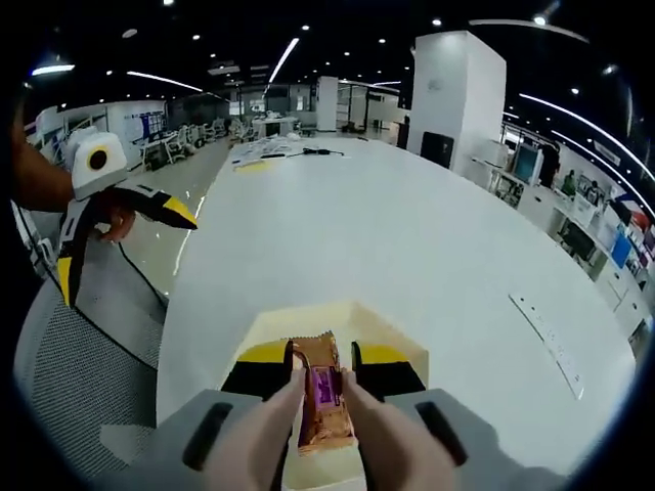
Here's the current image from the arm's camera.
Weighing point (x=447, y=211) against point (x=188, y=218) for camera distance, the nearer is point (x=188, y=218).
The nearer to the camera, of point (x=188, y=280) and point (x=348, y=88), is point (x=188, y=280).
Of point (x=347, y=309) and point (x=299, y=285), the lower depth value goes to point (x=347, y=309).
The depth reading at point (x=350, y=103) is 5.360 m.
